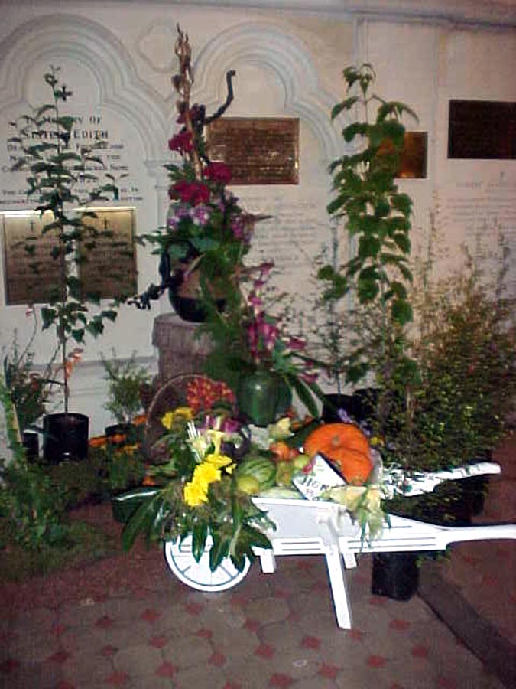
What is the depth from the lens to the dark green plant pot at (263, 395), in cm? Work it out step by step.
Edges: (260, 371), (260, 427)
True size across the line of sight ≈ 25.8 cm
Size in the image = 427 − 371 = 56 px
Focal length ≈ 770 px
Depth = focal length × true size ÷ size in the image = 770 × 25.8 ÷ 56 = 354.8 cm
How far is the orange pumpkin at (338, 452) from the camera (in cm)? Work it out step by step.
Edges: (309, 433), (370, 476)
True size across the line of sight ≈ 31.3 cm
Size in the image = √((370 − 309)² + (476 − 433)²) = 75 px
Depth = focal length × true size ÷ size in the image = 770 × 31.3 ÷ 75 = 321.3 cm
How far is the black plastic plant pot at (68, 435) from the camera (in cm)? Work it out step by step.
Edges: (57, 412), (57, 463)
True size across the line of sight ≈ 32.1 cm
Size in the image = 463 − 412 = 51 px
Depth = focal length × true size ÷ size in the image = 770 × 32.1 ÷ 51 = 484.6 cm
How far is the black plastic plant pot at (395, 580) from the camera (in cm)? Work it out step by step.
Edges: (397, 552), (398, 601)
True size across the line of sight ≈ 21.6 cm
Size in the image = √((398 − 397)² + (601 − 552)²) = 49 px
Depth = focal length × true size ÷ size in the image = 770 × 21.6 ÷ 49 = 339.4 cm
